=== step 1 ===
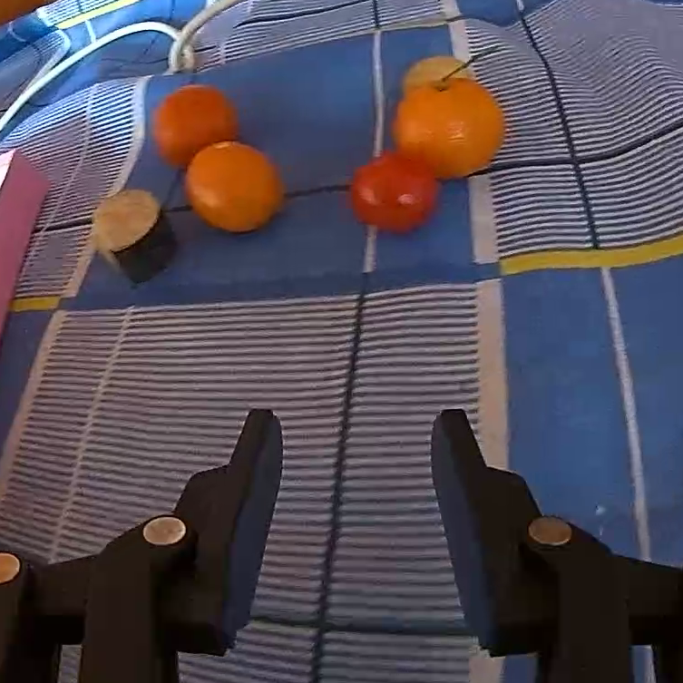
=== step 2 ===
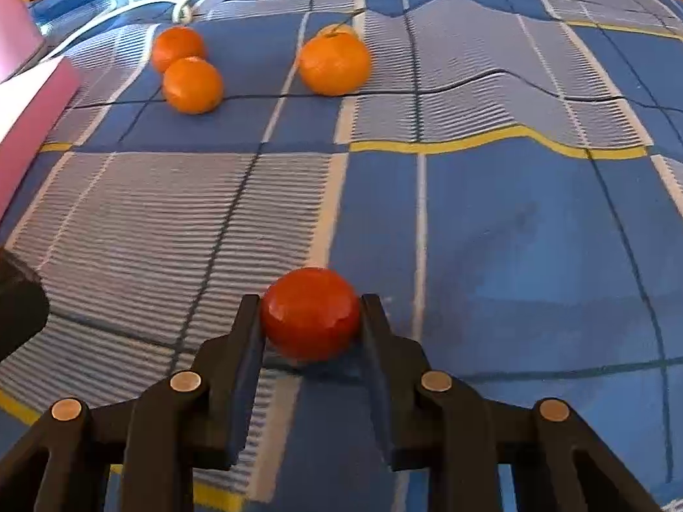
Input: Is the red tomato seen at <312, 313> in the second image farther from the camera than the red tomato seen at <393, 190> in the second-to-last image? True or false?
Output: False.
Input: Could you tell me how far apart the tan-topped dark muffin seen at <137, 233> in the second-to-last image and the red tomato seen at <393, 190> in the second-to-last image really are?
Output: Roughly 99 mm.
